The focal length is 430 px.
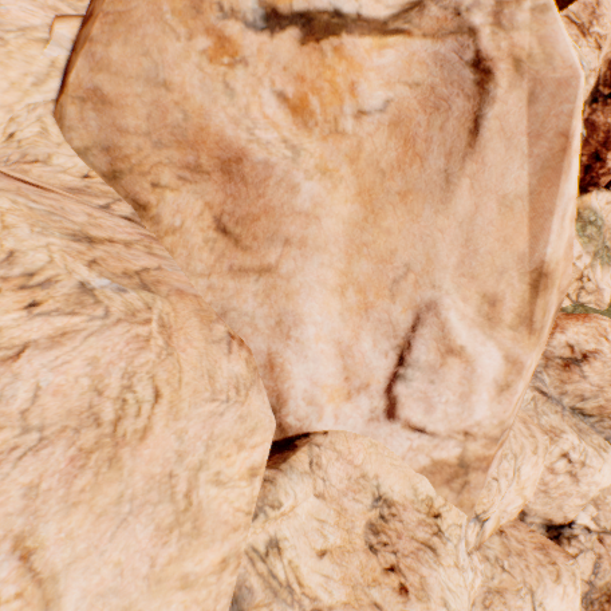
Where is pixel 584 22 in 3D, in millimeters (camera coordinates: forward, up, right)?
(13067, 9093, 8993)

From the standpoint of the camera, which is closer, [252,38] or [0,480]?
[0,480]

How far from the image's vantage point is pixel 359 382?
389cm

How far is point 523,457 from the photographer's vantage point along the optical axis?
458cm

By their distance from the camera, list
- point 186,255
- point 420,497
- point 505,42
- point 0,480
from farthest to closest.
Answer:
1. point 186,255
2. point 420,497
3. point 505,42
4. point 0,480

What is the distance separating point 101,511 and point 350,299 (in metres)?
2.42

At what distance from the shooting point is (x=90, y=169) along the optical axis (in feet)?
16.2

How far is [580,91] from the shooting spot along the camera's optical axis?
313 centimetres

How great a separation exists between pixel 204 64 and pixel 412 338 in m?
3.29

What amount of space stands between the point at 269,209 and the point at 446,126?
5.71 ft

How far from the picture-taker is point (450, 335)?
370 cm

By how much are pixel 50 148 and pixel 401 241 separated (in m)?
3.83

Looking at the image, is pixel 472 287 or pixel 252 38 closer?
pixel 472 287

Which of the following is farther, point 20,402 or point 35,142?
point 35,142

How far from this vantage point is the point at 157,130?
454 cm

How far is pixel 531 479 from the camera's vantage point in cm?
484

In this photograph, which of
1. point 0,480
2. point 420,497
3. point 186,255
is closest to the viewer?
point 0,480

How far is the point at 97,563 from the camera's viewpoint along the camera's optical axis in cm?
213

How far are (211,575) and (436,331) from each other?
8.17ft

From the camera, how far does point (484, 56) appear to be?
137 inches

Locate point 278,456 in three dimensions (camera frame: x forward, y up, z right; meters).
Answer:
(3.70, -1.29, -0.22)

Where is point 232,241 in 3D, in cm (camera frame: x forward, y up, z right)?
(425, 62, -68)

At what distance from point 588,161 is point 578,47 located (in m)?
5.54
